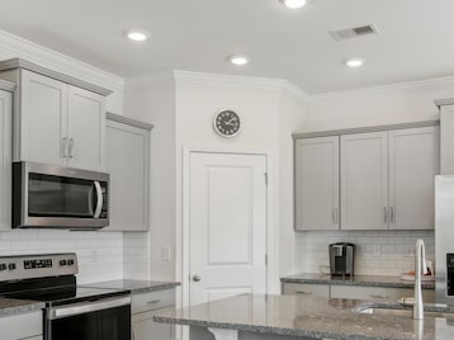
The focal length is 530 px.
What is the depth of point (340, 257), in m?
5.11
